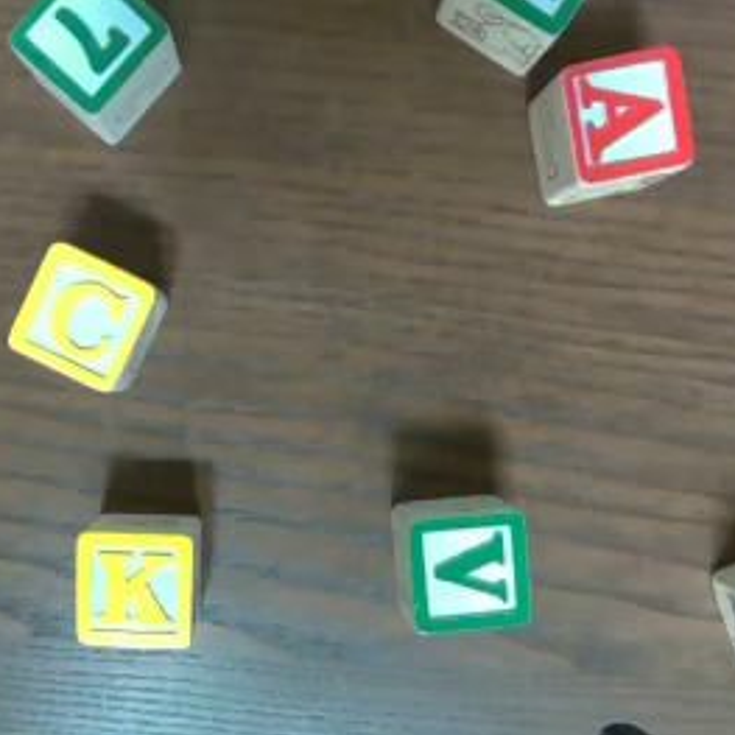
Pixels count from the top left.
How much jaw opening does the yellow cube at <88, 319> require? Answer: I'd estimate 33 millimetres.
